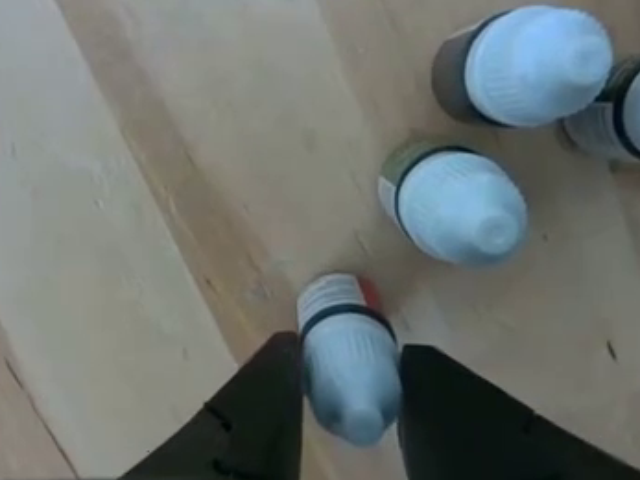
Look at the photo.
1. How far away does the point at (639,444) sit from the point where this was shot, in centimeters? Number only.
14.2
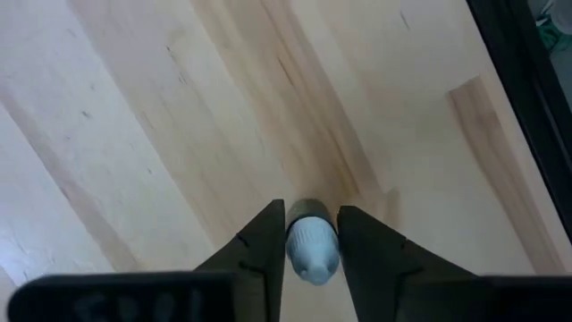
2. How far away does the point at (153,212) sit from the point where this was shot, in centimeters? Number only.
12.7
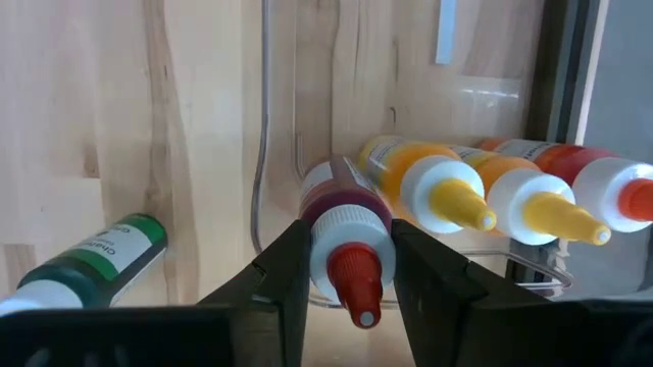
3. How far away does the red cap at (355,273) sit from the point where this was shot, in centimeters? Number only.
8.6
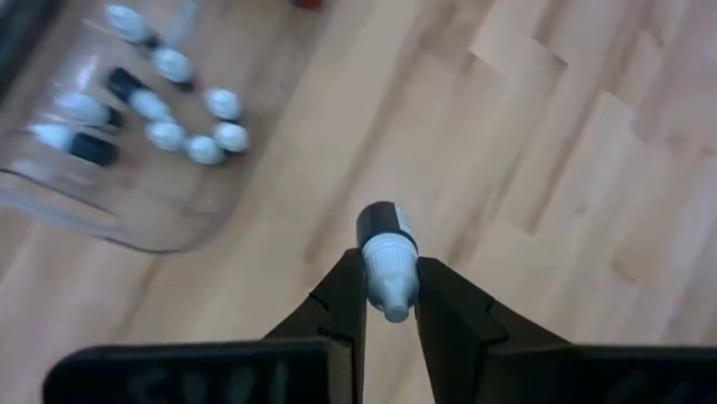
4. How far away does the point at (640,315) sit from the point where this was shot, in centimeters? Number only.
34.9
